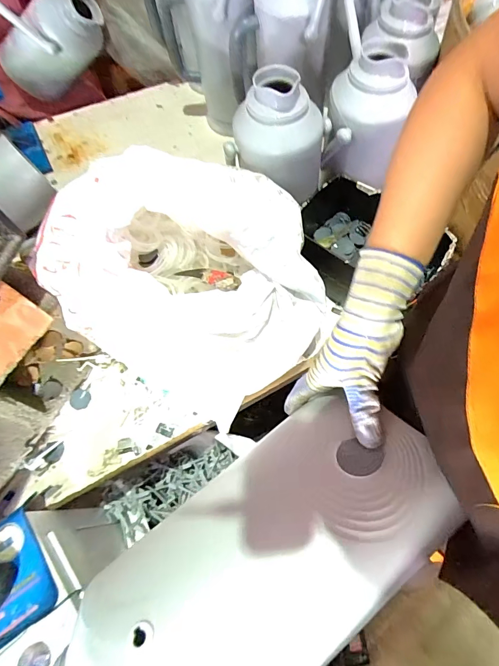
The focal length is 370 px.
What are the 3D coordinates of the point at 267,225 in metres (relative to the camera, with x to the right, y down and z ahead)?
(0.034, -0.184, 0.621)

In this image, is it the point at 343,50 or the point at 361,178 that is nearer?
the point at 361,178

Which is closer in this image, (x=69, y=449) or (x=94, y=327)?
(x=94, y=327)

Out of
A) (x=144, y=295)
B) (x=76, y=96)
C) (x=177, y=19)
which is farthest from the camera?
(x=76, y=96)

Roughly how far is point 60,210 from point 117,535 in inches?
26.87

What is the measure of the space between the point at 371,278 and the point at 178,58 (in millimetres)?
1059

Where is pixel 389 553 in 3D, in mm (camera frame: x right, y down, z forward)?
(102, 158, 259)

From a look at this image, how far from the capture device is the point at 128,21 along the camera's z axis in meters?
1.229

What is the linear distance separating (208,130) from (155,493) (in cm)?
98.3

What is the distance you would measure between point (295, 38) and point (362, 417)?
2.859 ft

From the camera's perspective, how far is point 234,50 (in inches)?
31.97

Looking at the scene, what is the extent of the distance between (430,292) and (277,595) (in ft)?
0.913

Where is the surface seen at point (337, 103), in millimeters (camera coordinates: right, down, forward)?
(166, -428, 653)

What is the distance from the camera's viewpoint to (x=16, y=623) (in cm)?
55.7

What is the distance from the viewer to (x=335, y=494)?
280mm

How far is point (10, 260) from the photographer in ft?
1.816

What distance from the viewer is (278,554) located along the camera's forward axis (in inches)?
10.40

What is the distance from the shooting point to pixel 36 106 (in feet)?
3.894

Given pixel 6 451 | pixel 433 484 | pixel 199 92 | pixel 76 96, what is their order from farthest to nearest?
pixel 76 96 → pixel 199 92 → pixel 6 451 → pixel 433 484

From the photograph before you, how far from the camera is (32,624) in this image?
55.3cm

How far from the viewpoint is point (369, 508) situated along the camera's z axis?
27.0cm

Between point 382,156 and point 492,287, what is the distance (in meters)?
0.610
